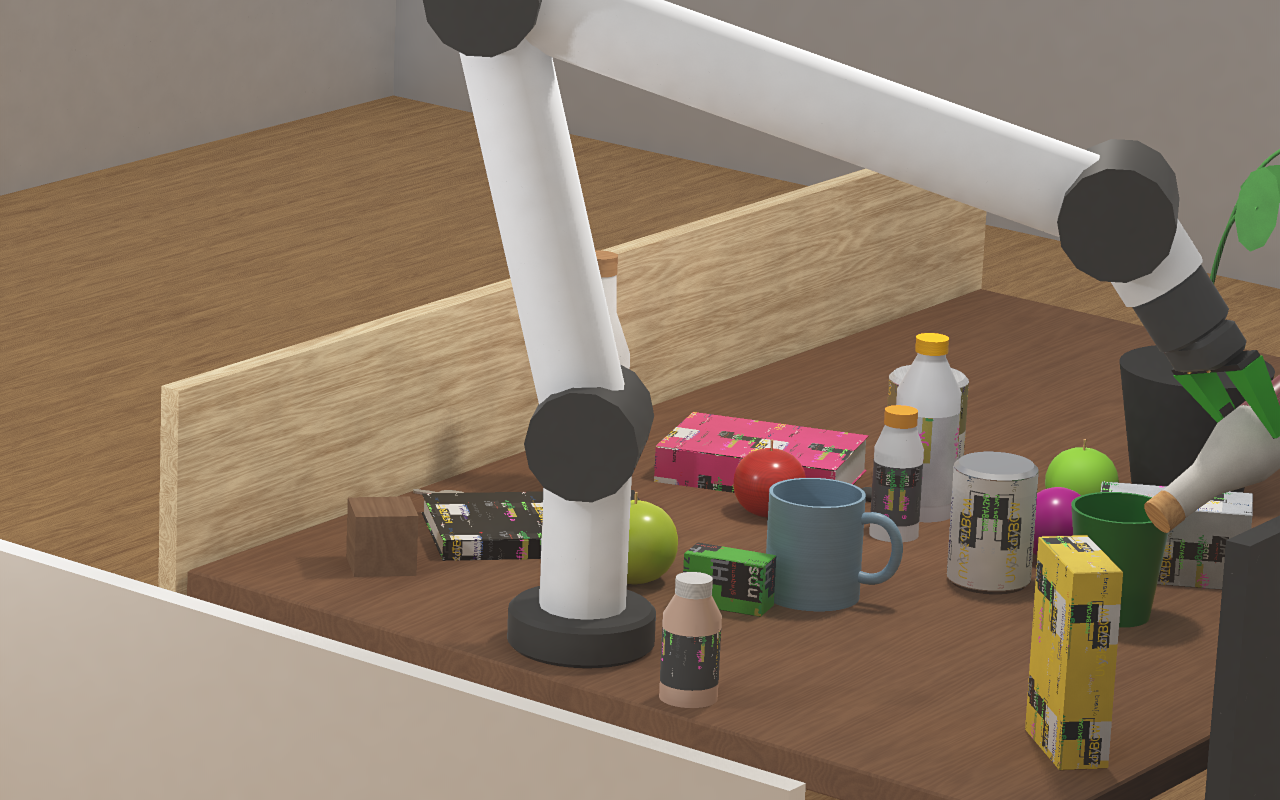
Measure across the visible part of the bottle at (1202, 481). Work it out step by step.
True size ≈ 11.9 cm
Edges: (1152, 522), (1267, 431)
Apparent size = sqrt((1267 - 1152)^2 + (522 - 431)^2) = 147 px
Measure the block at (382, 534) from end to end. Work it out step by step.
True size ≈ 6.9 cm
Edges: (382, 497), (382, 575)
Apparent size = 575 - 497 = 78 px
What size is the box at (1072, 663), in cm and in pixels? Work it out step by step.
True size ≈ 18.7 cm
Edges: (1065, 769), (1082, 535)
Apparent size = sqrt((1082 - 1065)^2 + (769 - 535)^2) = 235 px
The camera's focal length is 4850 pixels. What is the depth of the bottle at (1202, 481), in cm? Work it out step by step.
Distance from the camera = focal length * true size / apparent size = 4850 * 11.9 / 147 = 392.6 cm
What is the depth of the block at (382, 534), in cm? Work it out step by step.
Distance from the camera = focal length * true size / apparent size = 4850 * 6.9 / 78 = 429.0 cm
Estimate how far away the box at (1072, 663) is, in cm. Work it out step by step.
Distance from the camera = focal length * true size / apparent size = 4850 * 18.7 / 235 = 385.9 cm
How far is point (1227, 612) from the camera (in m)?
3.567
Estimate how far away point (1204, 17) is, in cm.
774.4
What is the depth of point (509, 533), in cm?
427.9
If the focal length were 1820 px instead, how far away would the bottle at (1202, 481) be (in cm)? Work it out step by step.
Distance from the camera = focal length * true size / apparent size = 1820 * 11.9 / 147 = 147.3 cm
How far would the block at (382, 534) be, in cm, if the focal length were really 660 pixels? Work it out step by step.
Distance from the camera = focal length * true size / apparent size = 660 * 6.9 / 78 = 58.4 cm
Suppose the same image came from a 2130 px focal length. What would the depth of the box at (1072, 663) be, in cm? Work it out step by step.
Distance from the camera = focal length * true size / apparent size = 2130 * 18.7 / 235 = 169.5 cm
